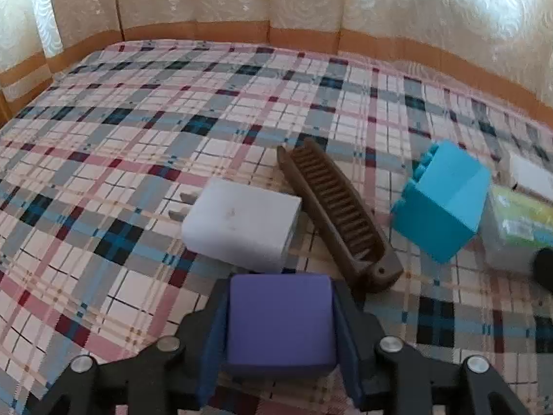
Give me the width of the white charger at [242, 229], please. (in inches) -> Roughly 1.5 in.
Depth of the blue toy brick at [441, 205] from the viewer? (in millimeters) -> I'd estimate 125 mm.
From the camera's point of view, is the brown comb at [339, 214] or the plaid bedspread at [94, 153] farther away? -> The plaid bedspread sits farther back.
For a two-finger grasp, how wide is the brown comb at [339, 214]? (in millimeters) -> 28 mm
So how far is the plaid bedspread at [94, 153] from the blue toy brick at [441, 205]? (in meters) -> Roughly 0.226 m.
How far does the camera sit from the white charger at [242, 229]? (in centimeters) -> Estimated at 12.7 cm.
